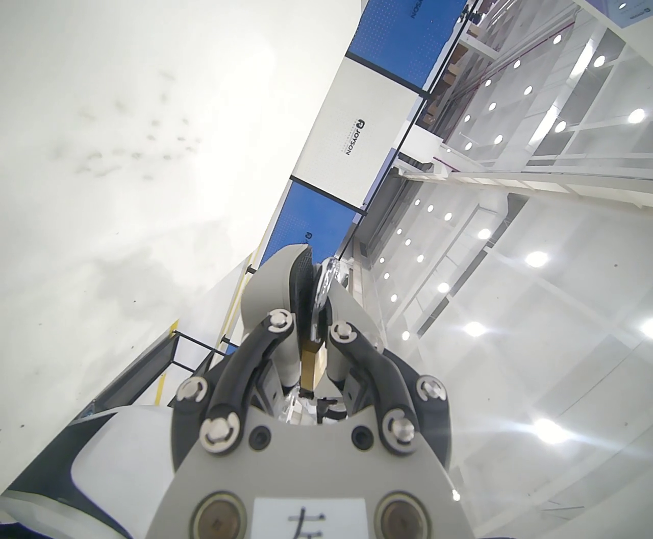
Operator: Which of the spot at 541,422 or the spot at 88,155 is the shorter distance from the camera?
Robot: spot at 88,155
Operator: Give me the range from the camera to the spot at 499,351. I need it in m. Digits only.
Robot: 3.99
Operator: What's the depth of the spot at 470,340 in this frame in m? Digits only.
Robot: 4.51
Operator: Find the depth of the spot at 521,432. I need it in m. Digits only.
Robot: 3.41
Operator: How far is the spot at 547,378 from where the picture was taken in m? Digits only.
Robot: 3.28
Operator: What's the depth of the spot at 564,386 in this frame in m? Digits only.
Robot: 3.11
